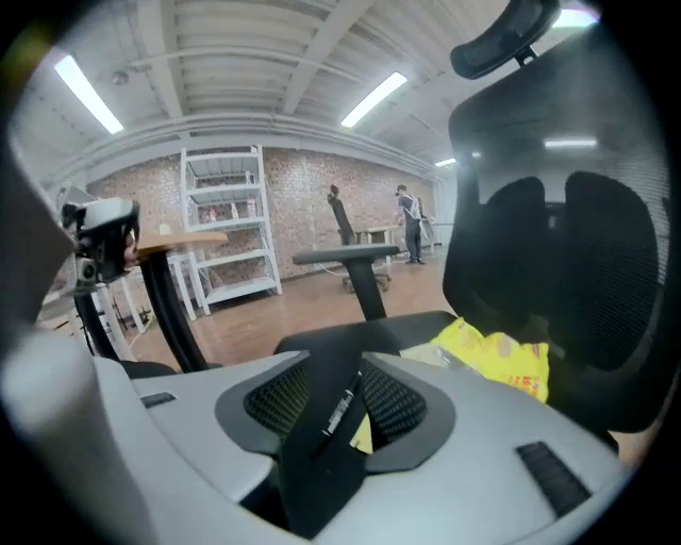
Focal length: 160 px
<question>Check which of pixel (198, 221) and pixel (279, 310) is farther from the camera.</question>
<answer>pixel (198, 221)</answer>
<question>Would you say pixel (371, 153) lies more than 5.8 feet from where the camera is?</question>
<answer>yes</answer>
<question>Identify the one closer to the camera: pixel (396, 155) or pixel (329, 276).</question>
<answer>pixel (329, 276)</answer>
